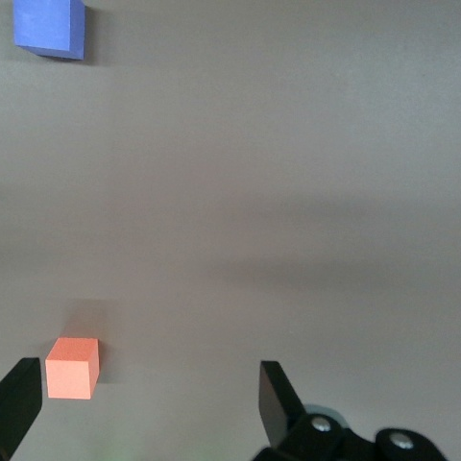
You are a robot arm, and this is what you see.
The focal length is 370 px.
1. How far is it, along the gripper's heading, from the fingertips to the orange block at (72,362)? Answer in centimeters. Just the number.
33.2
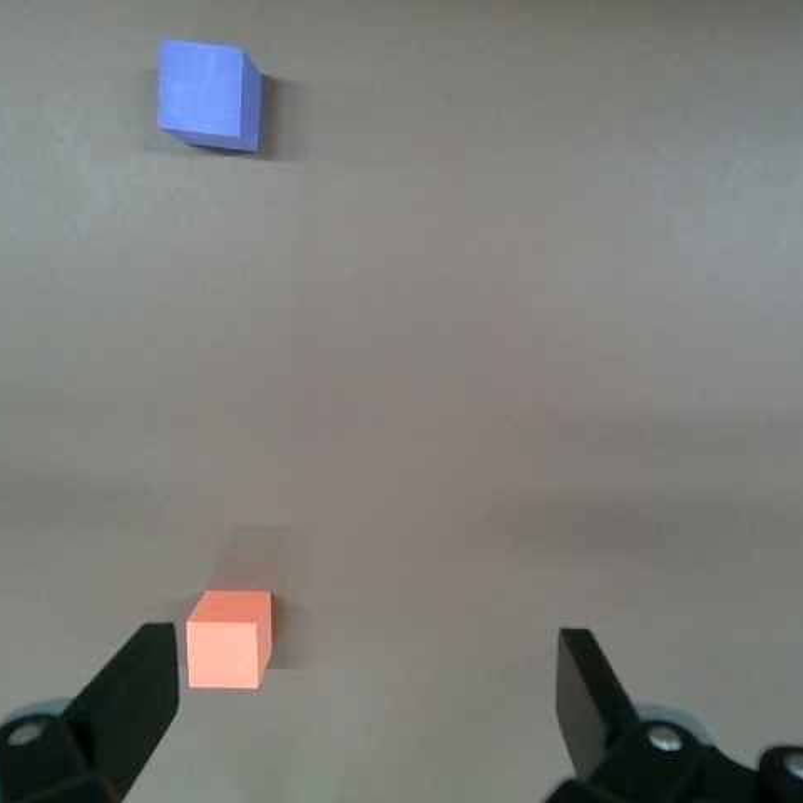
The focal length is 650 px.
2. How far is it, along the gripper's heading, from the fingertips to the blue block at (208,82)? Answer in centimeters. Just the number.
33.0
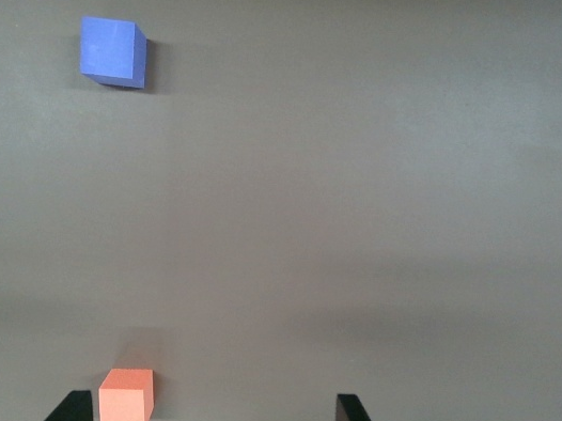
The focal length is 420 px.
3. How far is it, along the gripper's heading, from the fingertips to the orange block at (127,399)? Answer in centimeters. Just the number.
37.0
